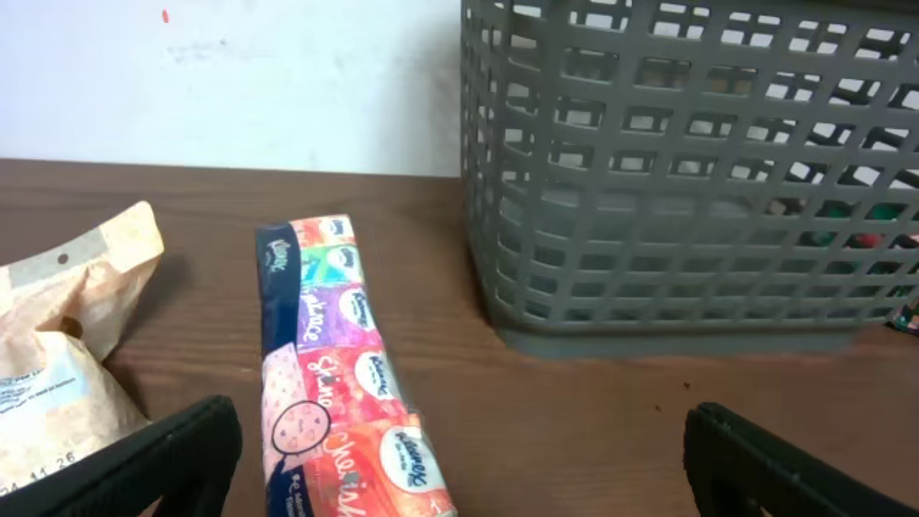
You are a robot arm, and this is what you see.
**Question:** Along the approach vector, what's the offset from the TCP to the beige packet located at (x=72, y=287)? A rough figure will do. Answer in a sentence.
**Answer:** Counting only the direction the gripper points, the beige packet located at (x=72, y=287) is ahead of the jaw tips by 7 inches.

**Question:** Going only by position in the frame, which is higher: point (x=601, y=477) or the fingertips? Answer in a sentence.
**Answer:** The fingertips are higher in the frame.

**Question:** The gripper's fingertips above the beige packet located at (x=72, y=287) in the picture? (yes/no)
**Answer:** No.

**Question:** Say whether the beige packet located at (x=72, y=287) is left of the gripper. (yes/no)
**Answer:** yes

